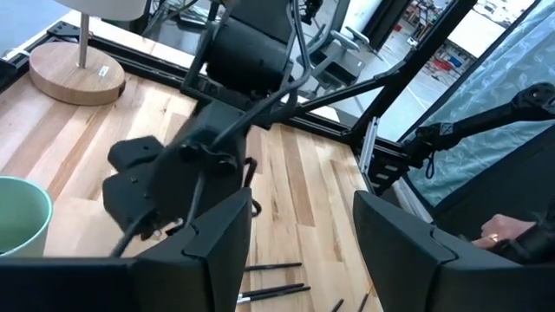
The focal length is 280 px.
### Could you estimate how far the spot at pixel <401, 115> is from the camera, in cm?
Roughly 332.7 cm from the viewpoint.

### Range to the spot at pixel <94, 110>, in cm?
Looks like 48.8 cm.

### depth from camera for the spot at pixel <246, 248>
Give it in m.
Estimated at 0.096 m.

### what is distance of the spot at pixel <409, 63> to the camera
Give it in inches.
It's about 25.3 in away.

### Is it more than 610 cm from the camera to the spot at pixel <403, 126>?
No

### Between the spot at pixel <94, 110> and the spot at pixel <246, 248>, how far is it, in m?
Around 0.514 m, point to point.

